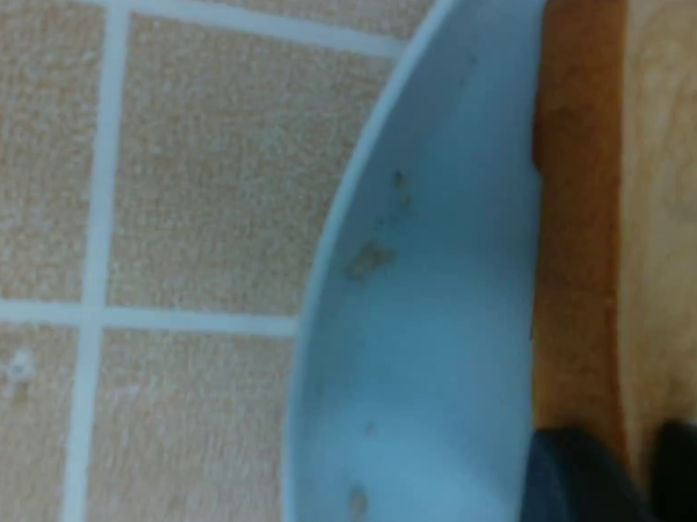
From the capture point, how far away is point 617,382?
106mm

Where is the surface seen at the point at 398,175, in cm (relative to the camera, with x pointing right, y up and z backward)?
(0.7, 1.1, -11.0)

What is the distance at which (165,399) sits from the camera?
10.8cm

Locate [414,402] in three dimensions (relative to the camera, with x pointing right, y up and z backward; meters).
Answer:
(0.009, -0.020, -0.113)

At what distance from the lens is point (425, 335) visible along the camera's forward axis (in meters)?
0.11

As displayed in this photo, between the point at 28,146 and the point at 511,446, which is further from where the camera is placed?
the point at 511,446

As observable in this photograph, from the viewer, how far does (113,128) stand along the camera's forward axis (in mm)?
100

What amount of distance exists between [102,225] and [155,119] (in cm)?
1.5

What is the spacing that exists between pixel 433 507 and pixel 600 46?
0.07 m

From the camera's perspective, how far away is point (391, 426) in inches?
4.43

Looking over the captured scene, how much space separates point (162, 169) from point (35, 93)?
1.7cm

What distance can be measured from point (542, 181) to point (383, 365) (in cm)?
3.3

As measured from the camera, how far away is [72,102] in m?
0.10

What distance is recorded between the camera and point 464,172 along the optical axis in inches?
4.38

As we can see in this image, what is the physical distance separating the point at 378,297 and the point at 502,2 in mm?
42

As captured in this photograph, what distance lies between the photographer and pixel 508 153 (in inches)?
4.44

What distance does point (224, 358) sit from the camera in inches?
4.34

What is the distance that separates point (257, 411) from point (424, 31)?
0.06m

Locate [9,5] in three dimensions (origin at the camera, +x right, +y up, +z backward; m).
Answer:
(-0.039, 0.030, -0.094)
